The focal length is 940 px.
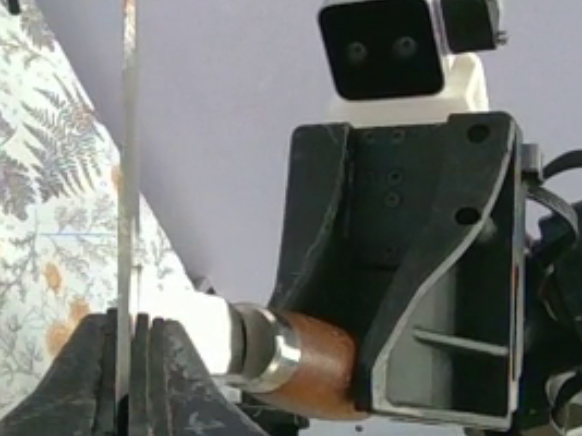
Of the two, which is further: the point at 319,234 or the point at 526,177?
the point at 526,177

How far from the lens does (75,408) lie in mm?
97

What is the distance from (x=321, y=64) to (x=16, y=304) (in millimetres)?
345

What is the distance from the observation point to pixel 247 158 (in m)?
0.87

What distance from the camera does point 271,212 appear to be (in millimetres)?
888

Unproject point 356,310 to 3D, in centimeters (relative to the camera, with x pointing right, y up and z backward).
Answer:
(2.0, -3.0, -31.0)

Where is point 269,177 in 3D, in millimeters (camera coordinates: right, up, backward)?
(-23, 37, -873)

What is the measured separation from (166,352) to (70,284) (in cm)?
61.5

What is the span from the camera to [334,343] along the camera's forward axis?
0.813ft

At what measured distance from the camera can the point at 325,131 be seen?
33.6 centimetres

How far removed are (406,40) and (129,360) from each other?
0.25 metres

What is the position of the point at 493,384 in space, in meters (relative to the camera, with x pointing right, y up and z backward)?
(0.061, -0.052, -0.304)

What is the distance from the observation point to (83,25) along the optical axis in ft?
2.80

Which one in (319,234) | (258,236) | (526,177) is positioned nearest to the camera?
(319,234)

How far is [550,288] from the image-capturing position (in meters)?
0.38

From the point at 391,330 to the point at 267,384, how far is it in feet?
0.16

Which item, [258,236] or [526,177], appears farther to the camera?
[258,236]

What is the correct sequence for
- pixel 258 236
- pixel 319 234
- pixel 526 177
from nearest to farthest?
pixel 319 234 → pixel 526 177 → pixel 258 236

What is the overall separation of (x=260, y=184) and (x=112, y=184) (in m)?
0.14

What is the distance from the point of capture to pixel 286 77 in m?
0.83

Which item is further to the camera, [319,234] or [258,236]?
[258,236]

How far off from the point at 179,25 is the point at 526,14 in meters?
0.29

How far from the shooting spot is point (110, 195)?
81.8cm
